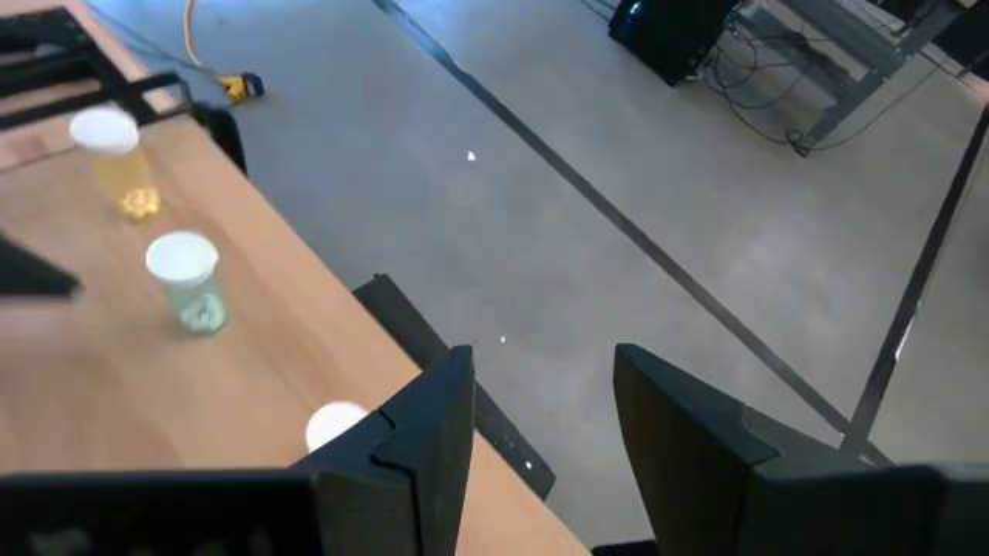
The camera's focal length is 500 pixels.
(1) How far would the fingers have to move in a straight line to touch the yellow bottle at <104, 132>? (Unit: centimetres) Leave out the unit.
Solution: 26.1
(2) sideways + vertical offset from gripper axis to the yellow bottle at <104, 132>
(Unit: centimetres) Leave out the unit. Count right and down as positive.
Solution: [-20.7, -3.8]
